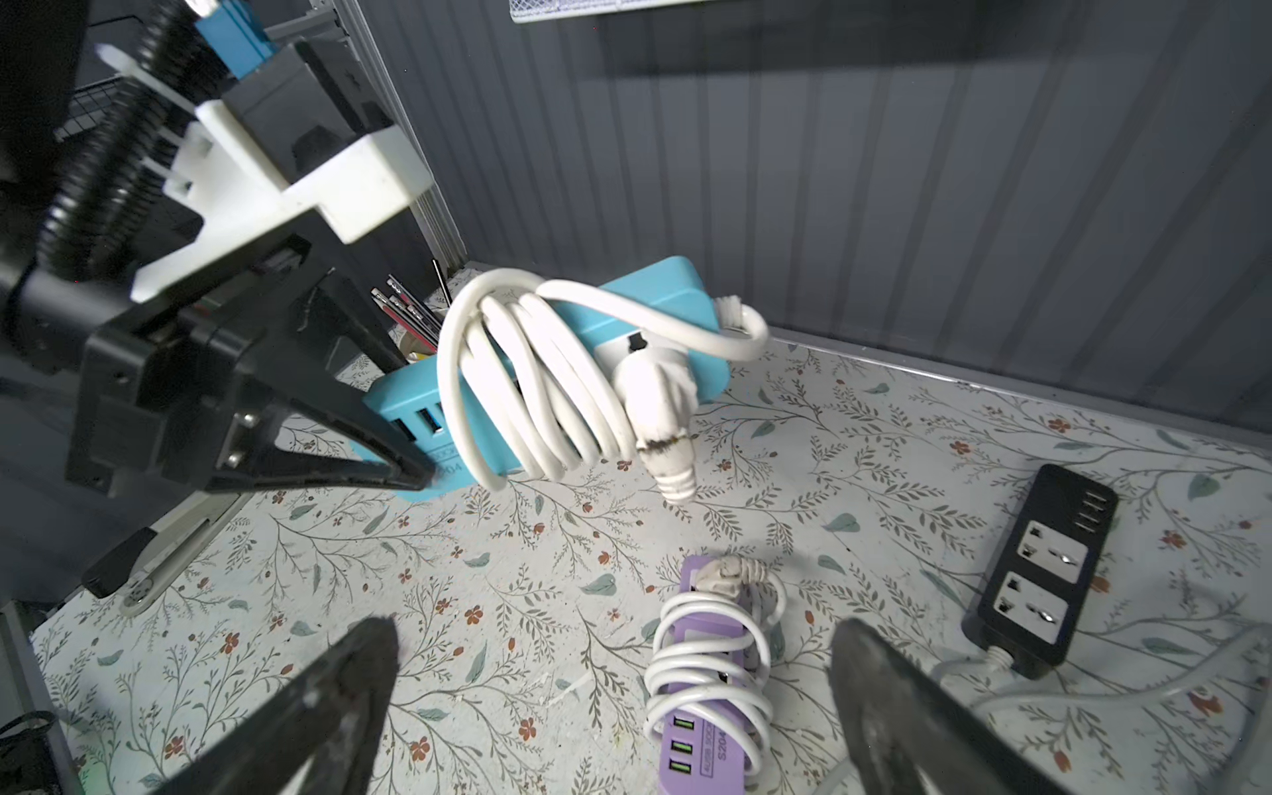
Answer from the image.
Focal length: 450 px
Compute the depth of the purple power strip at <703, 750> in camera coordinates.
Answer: ~26.5 cm
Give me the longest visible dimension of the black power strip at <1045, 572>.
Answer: ~15.9 cm
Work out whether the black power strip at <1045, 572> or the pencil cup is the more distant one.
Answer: The pencil cup
